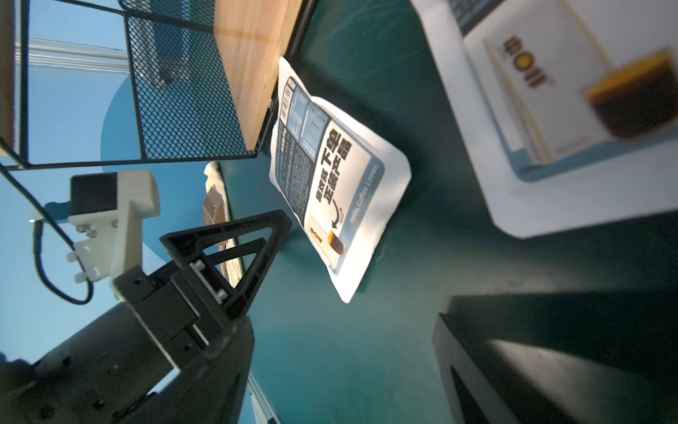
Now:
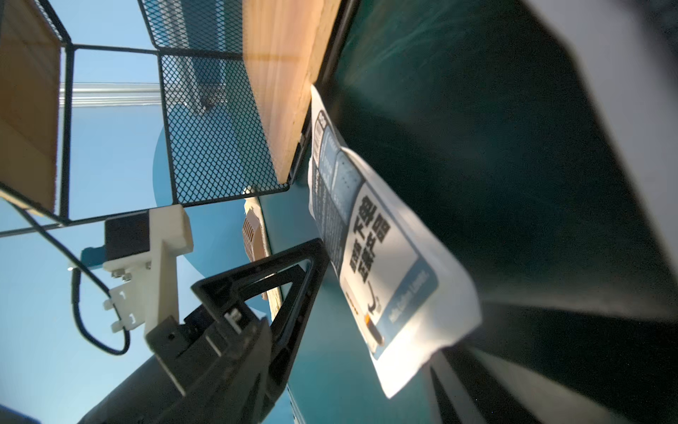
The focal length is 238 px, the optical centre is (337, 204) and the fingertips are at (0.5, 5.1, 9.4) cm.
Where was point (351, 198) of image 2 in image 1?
[319, 135]
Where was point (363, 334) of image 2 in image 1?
[326, 257]
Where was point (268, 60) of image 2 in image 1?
[241, 37]
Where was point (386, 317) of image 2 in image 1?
[347, 222]
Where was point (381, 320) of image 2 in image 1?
[344, 227]
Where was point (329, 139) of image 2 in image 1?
[300, 95]
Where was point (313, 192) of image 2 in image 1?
[277, 156]
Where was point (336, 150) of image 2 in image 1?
[306, 102]
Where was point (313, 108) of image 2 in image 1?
[280, 78]
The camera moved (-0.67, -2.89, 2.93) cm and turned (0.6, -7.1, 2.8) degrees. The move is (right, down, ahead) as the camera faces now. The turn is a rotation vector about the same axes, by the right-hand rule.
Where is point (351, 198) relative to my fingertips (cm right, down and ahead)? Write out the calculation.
Match in image 1: (319, 135)
Lens distortion: small, but non-square pixels can throw off triangulation
Depth by eye ≈ 10.7 cm
Right of the camera = (x − centre x) × depth / focal length = (351 − 337) × 10.7 / 238 = 0.6 cm
Down from the camera = (y − centre y) × depth / focal length = (198 − 204) × 10.7 / 238 = -0.3 cm
From the fingertips = (right, down, depth) − fingertips = (0.6, -0.3, 10.7) − (0.5, 5.1, 9.4) = (0.1, -5.4, 1.3) cm
Between the fingers? no
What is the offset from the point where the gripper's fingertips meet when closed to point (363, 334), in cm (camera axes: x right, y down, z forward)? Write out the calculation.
Match in image 1: (326, 257)
Lens distortion: small
Corrected for the turn = (326, 257) rotated by (-0.6, 7.1, -2.8) degrees = (358, 260)
Parallax in y = 260 − 334 = -74 px
Pixels from centre = 260 − 204 = 56 px
Depth = (focal length × move down − pixels from centre × move ahead) / parallax = (238 × (-2.89) − 56 × 2.93) / (-74) = (-687.82 − 164.08) / (-74) = -851.9 / (-74) = 11.5 cm
Right of the camera ≈ 1.3 cm
Down from the camera ≈ 5.9 cm
From the fingertips = (right, down, depth) − fingertips = (1.3, 5.9, 11.5) − (0.5, 5.1, 9.4) = (0.8, 0.8, 2.1) cm
Between the fingers? no
